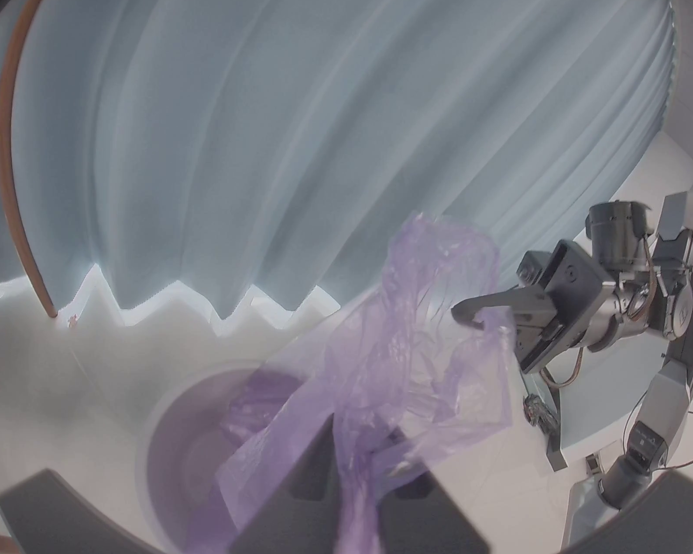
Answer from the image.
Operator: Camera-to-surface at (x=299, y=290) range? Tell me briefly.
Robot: Roughly 518 mm.
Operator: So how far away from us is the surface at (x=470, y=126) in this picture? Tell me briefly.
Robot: 399 mm or so.
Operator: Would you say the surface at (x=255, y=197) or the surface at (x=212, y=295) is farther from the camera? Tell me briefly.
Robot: That's the surface at (x=212, y=295).
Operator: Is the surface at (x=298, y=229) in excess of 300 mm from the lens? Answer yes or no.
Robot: yes
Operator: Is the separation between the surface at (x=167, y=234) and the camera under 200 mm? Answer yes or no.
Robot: no
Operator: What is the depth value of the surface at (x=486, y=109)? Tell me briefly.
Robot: Depth: 376 mm.
